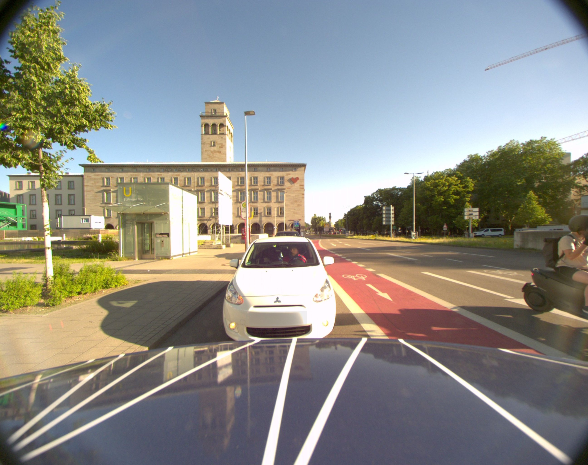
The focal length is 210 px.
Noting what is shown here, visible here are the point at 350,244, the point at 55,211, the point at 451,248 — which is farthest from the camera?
the point at 55,211

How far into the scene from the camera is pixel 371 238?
34539 mm

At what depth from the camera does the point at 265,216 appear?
2203 inches

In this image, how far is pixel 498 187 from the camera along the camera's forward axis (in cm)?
5142

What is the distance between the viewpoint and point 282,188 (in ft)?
183

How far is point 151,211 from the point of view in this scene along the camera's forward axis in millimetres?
10720

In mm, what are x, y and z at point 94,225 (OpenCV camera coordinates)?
(-43520, -2068, 44747)

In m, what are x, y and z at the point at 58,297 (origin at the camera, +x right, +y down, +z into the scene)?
(-5.20, 1.38, 4.53)

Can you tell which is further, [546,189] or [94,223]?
[546,189]

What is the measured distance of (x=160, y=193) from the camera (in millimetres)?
11225

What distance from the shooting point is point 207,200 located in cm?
5558

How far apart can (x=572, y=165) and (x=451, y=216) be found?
91.6ft

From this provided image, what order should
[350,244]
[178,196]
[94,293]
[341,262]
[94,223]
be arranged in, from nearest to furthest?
[94,293] → [341,262] → [178,196] → [350,244] → [94,223]

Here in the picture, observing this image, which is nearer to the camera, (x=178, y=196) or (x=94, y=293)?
(x=94, y=293)

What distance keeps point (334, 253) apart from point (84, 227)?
184 ft

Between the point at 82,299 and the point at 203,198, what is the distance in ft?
199

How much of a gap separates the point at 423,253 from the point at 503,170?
6479cm

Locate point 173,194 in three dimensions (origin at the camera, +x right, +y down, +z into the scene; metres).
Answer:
(-6.91, -2.29, 11.77)

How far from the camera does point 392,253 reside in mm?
14337

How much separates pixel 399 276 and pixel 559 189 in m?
73.6

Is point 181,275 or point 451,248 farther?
point 451,248

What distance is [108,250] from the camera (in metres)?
14.1

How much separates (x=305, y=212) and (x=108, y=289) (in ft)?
170
